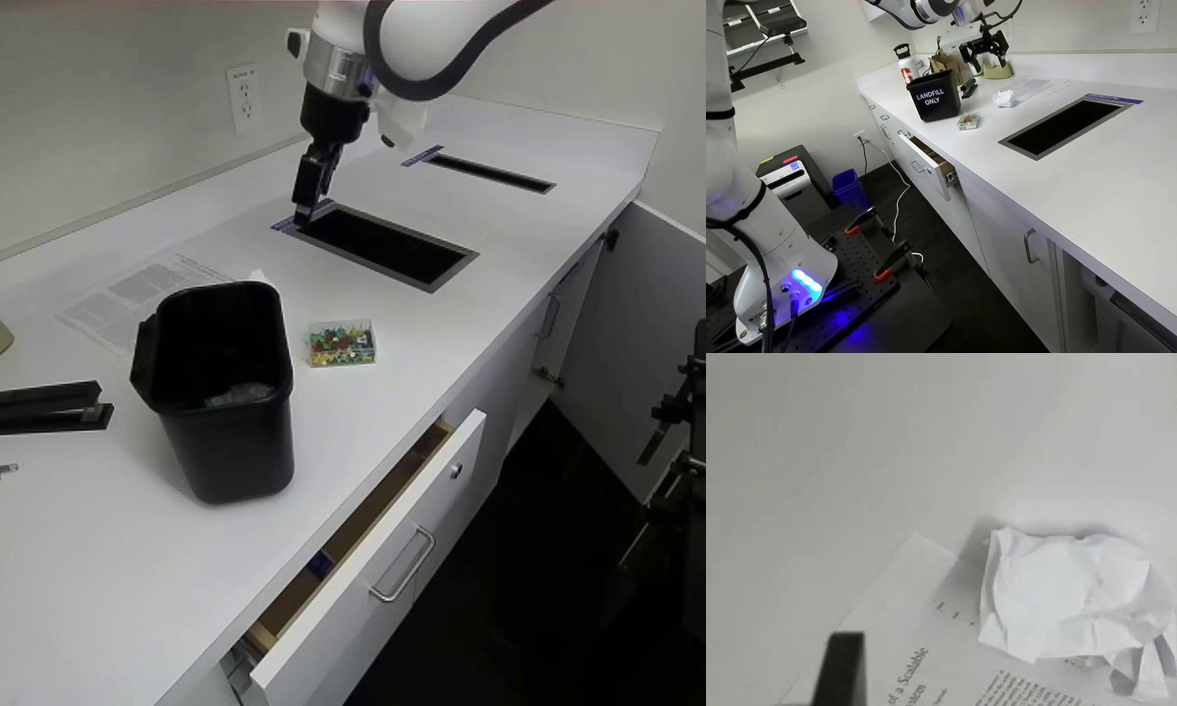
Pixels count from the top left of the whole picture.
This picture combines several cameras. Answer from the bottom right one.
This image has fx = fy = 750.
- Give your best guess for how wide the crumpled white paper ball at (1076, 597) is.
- 4 inches
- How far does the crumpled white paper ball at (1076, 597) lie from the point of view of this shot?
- 14 inches
